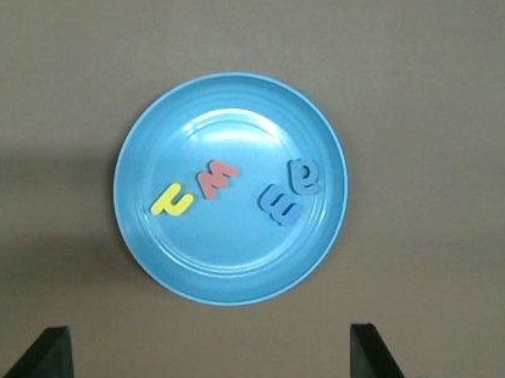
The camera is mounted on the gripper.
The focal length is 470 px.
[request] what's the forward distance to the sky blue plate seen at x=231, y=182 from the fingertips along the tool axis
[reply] 25.2 cm
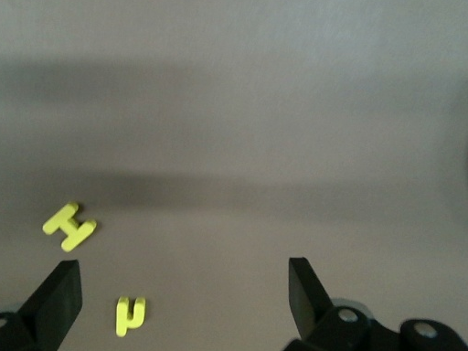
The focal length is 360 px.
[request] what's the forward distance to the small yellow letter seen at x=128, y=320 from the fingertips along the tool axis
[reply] 12.3 cm
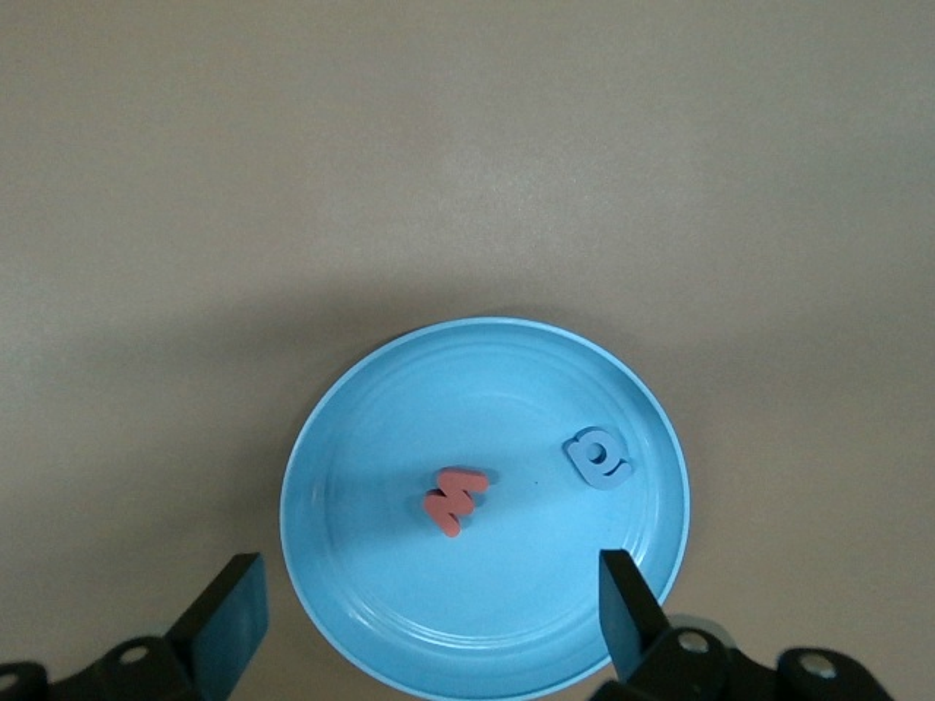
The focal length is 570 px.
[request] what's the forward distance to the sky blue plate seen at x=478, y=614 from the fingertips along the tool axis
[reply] 12.3 cm
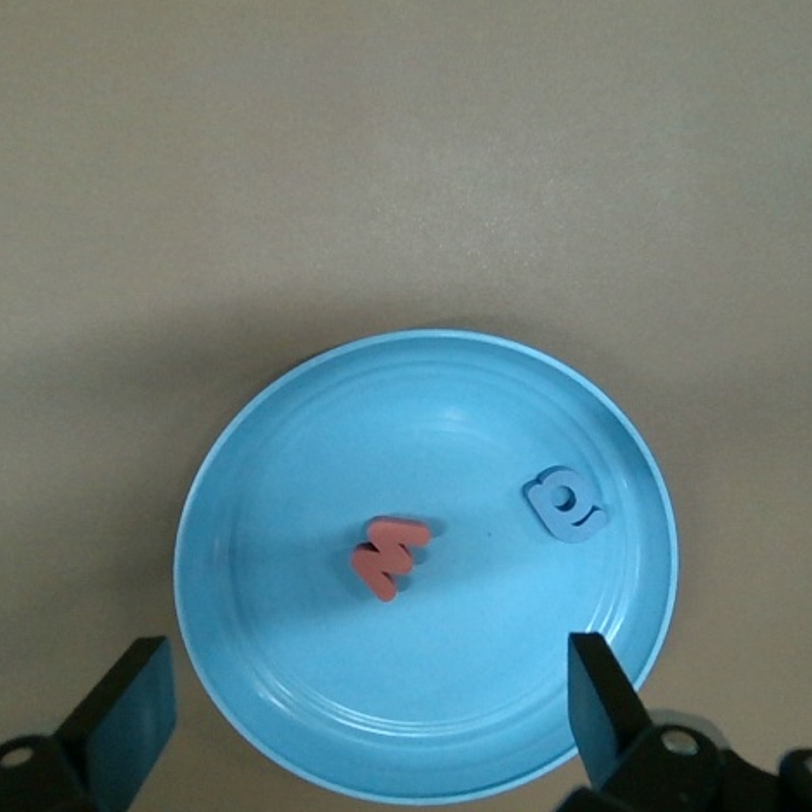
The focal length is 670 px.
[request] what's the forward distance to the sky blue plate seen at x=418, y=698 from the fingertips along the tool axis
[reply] 11.5 cm
